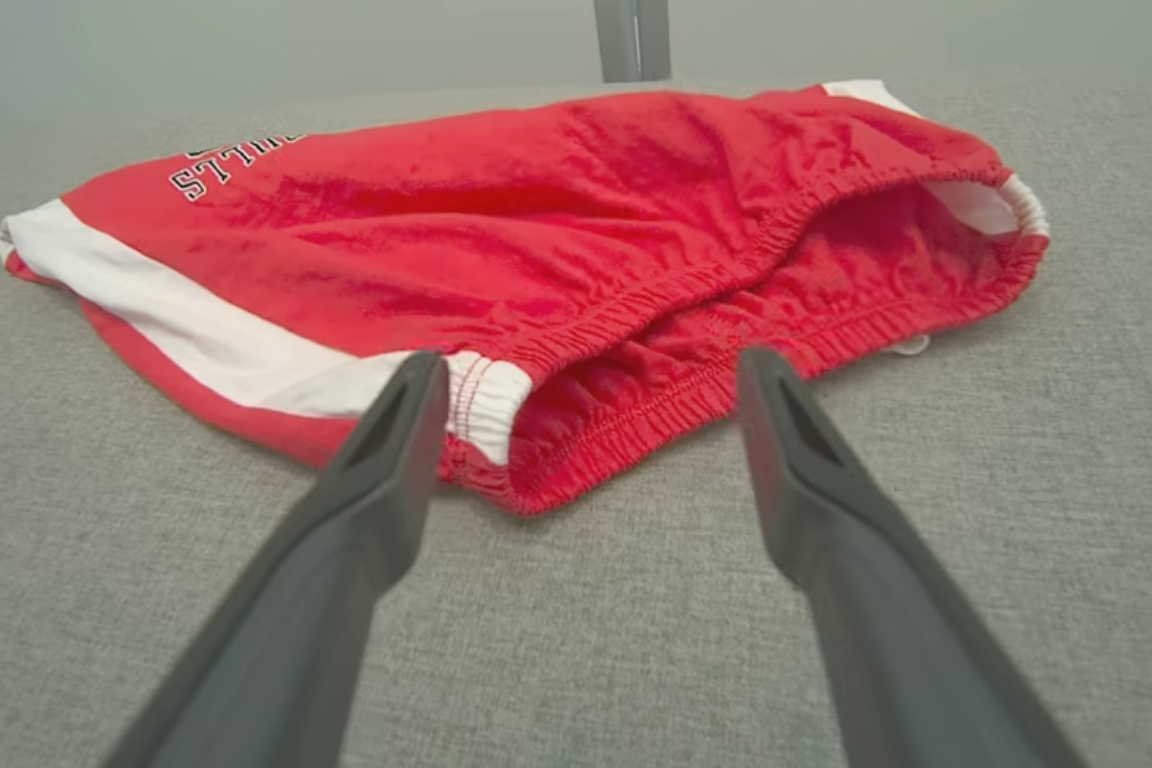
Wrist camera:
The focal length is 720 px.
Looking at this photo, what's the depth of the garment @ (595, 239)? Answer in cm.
~25.2 cm.

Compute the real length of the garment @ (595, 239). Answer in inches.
~12.3 in.

